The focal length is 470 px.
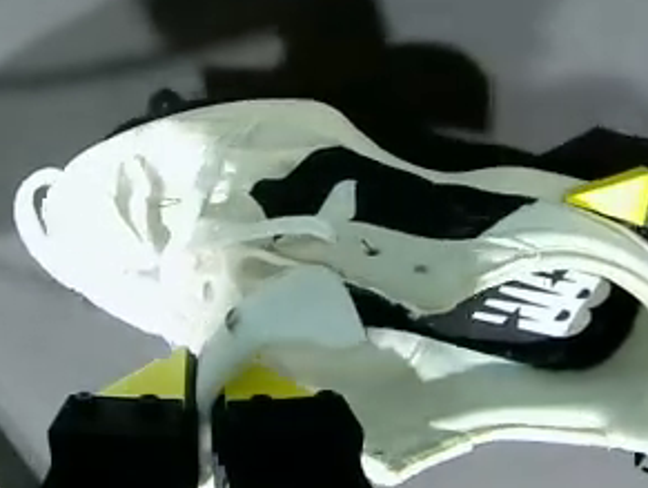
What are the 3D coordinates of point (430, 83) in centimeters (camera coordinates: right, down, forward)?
(5.0, -7.0, 20.0)

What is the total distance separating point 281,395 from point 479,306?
0.388 feet

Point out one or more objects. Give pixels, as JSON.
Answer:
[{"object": "shoe", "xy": [179, 226]}]

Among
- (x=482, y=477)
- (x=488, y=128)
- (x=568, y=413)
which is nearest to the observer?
(x=568, y=413)

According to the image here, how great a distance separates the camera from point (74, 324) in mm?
277

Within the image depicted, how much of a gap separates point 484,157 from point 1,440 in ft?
1.530

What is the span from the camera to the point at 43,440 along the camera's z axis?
1.092ft

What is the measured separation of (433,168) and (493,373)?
0.095 m

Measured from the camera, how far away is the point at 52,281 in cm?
26.8

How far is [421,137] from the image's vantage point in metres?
0.209

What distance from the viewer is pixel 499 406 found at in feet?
0.528

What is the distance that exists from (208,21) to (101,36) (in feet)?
0.205

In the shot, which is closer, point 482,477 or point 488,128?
point 488,128

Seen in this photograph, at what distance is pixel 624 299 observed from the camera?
6.97 inches

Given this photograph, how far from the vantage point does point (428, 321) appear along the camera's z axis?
0.639 feet

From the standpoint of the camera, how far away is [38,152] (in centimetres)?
23.8

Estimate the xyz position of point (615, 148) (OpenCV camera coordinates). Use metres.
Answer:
(0.146, -0.040, 0.197)

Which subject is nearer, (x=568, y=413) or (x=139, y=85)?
(x=568, y=413)
